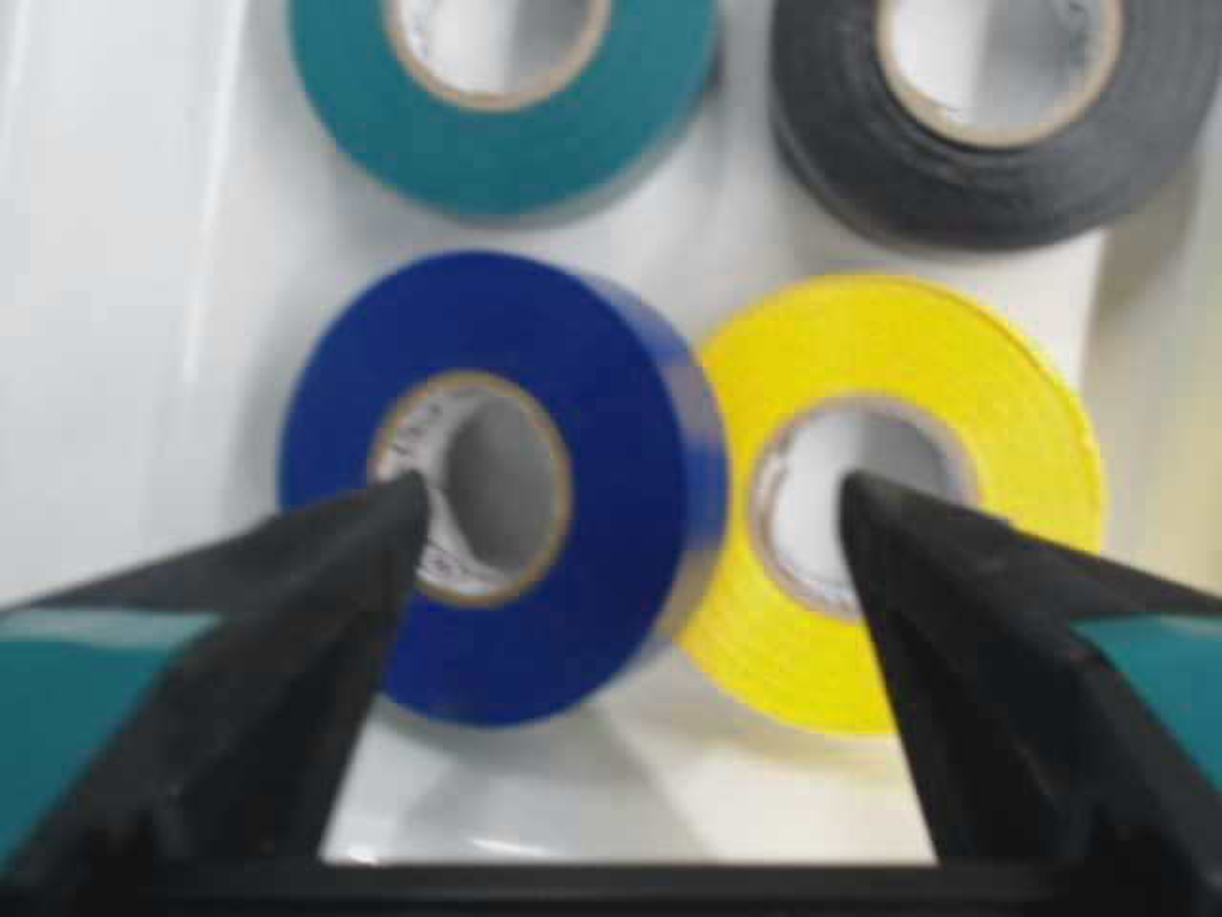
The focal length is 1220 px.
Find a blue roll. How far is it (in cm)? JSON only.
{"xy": [506, 650], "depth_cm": 18.6}
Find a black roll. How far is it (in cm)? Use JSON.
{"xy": [905, 182], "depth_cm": 19.1}
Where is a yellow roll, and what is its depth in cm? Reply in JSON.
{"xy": [909, 344], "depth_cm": 19.1}
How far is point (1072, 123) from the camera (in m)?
0.188
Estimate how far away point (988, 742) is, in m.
0.127
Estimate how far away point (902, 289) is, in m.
0.191
